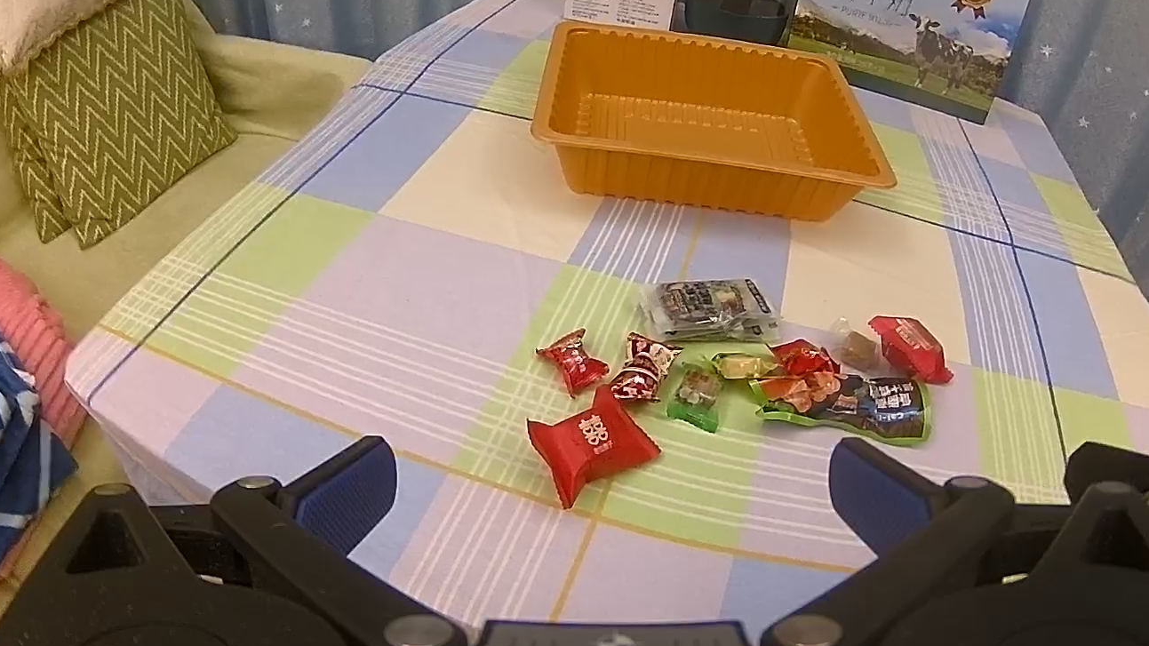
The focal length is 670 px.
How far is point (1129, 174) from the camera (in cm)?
88.6
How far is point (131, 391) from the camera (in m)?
0.319
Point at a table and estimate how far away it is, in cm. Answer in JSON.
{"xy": [472, 218], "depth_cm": 47.5}
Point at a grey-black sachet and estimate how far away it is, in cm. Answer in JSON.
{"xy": [712, 308], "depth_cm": 40.4}
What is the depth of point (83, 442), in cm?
62.3
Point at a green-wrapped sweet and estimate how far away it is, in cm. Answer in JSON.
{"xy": [696, 395], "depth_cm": 36.2}
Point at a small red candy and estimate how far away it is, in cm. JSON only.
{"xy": [574, 362], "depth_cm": 36.7}
